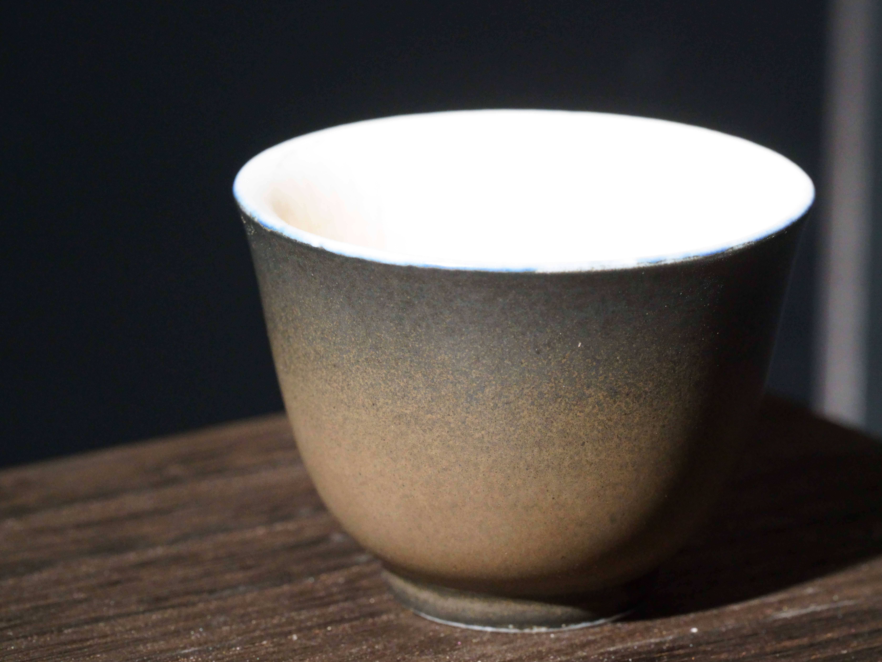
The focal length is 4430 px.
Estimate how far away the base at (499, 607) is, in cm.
55.2
